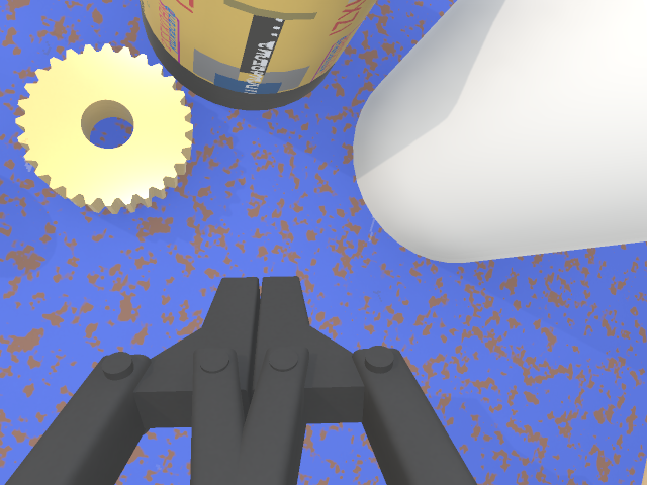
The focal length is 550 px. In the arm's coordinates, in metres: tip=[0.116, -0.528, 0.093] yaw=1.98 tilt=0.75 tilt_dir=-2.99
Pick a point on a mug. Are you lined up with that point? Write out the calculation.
Mug: pixel (512, 131)
Spot straight below the gripper: (235, 294)
Error right in the picture ≈ 0.042 m
Error up in the picture ≈ 0.027 m
Picture right, in the arm's axes = (cos(yaw), sin(yaw)) = (cos(1.98), sin(1.98)) = (-0.398, 0.917)
Picture up, in the arm's axes = (-sin(yaw), cos(yaw)) = (-0.917, -0.398)
Move = error right · picture right + error up · picture up = 0.042 · (-0.398, 0.917) + 0.027 · (-0.917, -0.398) = (-0.041, 0.028) m
Goal = tip + move = (0.116, -0.528) + (-0.041, 0.028) = (0.075, -0.500) m
Distance to move = √((-0.041)² + 0.028²) = 0.050 m
Lined up (within 0.02 m)? 0.050 ≥ 0.02, so no
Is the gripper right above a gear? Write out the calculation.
Gear: pixel (92, 101)
Spot straight below the gripper: (235, 294)
Error right in the picture ≈ -0.038 m
Error up in the picture ≈ 0.051 m
Picture right, in the arm's axes = (cos(yaw), sin(yaw)) = (cos(1.98), sin(1.98)) = (-0.398, 0.917)
Picture up, in the arm's axes = (-sin(yaw), cos(yaw)) = (-0.917, -0.398)
Move = error right · picture right + error up · picture up = -0.038 · (-0.398, 0.917) + 0.051 · (-0.917, -0.398) = (-0.032, -0.055) m
Goal = tip + move = (0.116, -0.528) + (-0.032, -0.055) = (0.084, -0.583) m
Distance to move = √((-0.032)² + (-0.055)²) = 0.064 m
Lined up (within 0.02 m)? 0.064 ≥ 0.02, so no
